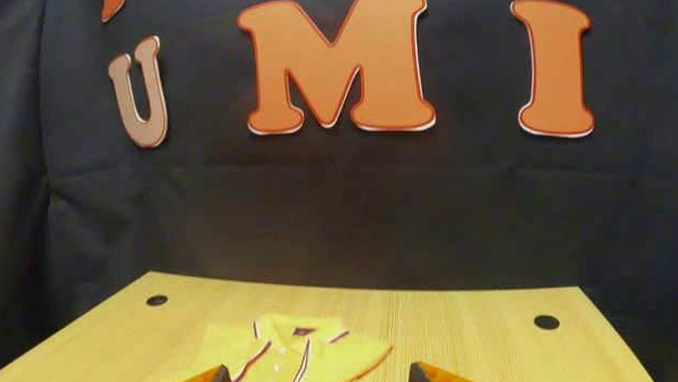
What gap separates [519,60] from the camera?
524mm

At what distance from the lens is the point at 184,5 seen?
607 millimetres

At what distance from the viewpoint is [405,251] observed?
0.685 meters

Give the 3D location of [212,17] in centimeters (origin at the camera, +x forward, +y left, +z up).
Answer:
(60.8, 25.1, 41.7)

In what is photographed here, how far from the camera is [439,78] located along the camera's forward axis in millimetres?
566

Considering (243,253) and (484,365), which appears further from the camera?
(243,253)

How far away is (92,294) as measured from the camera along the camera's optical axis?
0.767 m

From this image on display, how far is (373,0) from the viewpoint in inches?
21.42

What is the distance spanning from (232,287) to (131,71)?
2.079 ft

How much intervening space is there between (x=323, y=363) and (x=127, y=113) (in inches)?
28.96

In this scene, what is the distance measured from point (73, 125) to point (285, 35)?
0.578 meters

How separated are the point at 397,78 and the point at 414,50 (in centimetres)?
6.8

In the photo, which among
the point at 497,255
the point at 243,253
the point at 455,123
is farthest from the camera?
the point at 243,253

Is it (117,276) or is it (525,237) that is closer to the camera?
(525,237)

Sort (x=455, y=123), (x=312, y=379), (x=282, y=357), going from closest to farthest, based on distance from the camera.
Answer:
1. (x=312, y=379)
2. (x=282, y=357)
3. (x=455, y=123)

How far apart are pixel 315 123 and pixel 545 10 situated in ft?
1.706

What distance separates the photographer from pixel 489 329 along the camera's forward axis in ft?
1.718

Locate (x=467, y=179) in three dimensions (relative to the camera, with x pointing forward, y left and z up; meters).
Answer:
(0.616, -0.237, 0.028)

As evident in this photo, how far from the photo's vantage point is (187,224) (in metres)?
0.761

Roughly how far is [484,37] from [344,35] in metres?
0.250

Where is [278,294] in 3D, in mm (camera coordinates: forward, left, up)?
(715, 130, -254)

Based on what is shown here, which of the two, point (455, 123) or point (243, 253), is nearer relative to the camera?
point (455, 123)

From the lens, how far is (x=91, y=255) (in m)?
0.754
